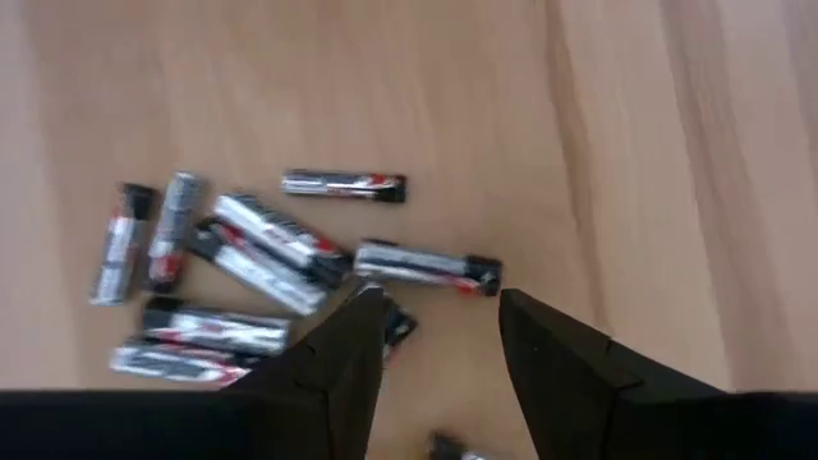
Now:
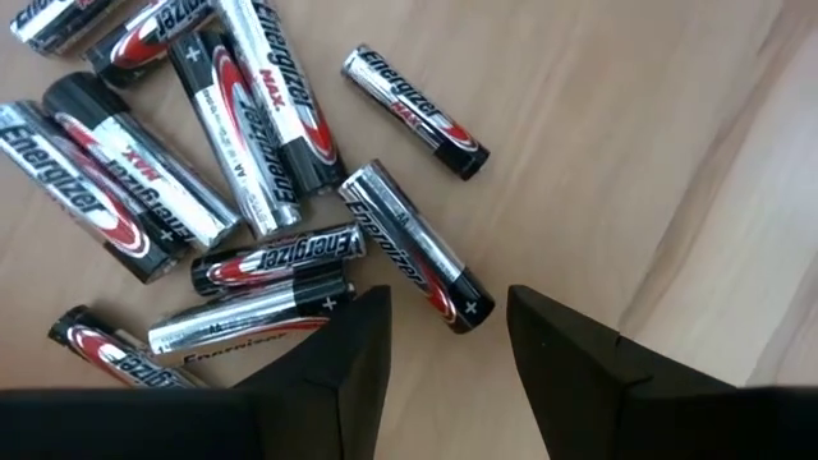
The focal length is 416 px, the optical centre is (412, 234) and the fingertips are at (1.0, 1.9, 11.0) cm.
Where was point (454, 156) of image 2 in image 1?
[386, 194]
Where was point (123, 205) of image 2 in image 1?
[216, 358]
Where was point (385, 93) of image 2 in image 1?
[318, 189]
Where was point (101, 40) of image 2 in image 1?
[143, 273]
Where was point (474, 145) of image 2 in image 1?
[392, 179]
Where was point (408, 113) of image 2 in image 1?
[339, 190]
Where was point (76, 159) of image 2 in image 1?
[174, 350]
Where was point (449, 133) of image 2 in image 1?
[373, 184]
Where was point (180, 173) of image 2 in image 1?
[236, 317]
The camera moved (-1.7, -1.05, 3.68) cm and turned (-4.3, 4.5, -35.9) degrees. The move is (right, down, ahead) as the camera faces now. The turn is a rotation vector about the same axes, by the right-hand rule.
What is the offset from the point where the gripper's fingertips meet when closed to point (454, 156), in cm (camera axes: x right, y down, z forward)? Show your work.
Match in image 1: (386, 194)
Lens distortion: small
Corrected for the turn = (386, 194) rotated by (4.3, -4.5, 35.9) degrees = (393, 146)
Shift in x = 393 - 454 = -61 px
Pixels from centre = 393 - 412 = -19 px
Depth = (focal length * move right - pixels from centre * move ahead) / shift = (416 * (-1.7) - (-19) * 3.68) / (-61) = (-707.2 - (-69.92)) / (-61) = -637.28 / (-61) = 10.4 cm
Right of the camera = (x - centre x) * depth / focal length = (454 - 412) * 10.4 / 416 = 1.1 cm
Down from the camera = (y - centre y) * depth / focal length = (156 - 234) * 10.4 / 416 = -2.0 cm
From the fingertips = (right, down, depth) - fingertips = (1.1, -2.0, 10.4) - (1.0, 1.9, 11.0) = (0.1, -3.9, -0.6) cm
Between the fingers? no
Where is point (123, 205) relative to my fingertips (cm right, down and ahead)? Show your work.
Match in image 1: (216, 358)
Lens distortion: small
Corrected for the turn = (216, 358) rotated by (4.3, -4.5, 35.9) degrees = (150, 179)
Shift in x = 150 - 123 = 27 px
Pixels from centre = 150 - 412 = -262 px
Depth = (focal length * move right - pixels from centre * move ahead) / shift = (416 * (-1.7) - (-262) * 3.68) / 27 = (-707.2 - (-964.16)) / 27 = 256.96 / 27 = 9.5 cm
Right of the camera = (x - centre x) * depth / focal length = (123 - 412) * 9.5 / 416 = -6.6 cm
Down from the camera = (y - centre y) * depth / focal length = (205 - 234) * 9.5 / 416 = -0.7 cm
From the fingertips = (right, down, depth) - fingertips = (-6.6, -0.7, 9.5) - (1.0, 1.9, 11.0) = (-7.6, -2.6, -1.5) cm
Between the fingers? no
